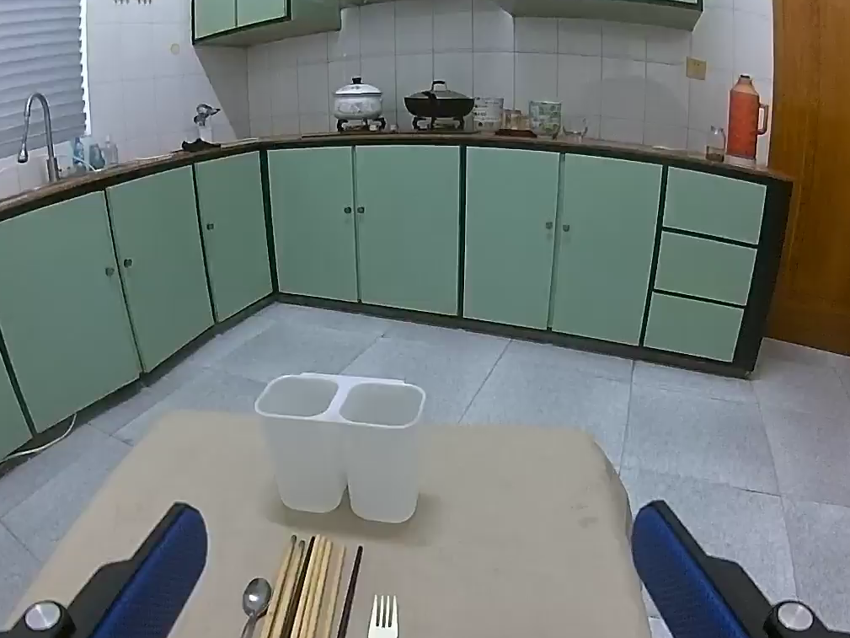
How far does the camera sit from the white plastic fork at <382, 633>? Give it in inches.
around 15.0 inches
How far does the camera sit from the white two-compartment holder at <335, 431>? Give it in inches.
around 17.7 inches
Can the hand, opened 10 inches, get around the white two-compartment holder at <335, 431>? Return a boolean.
true
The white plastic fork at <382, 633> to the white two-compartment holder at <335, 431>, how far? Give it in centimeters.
around 17.9 centimeters
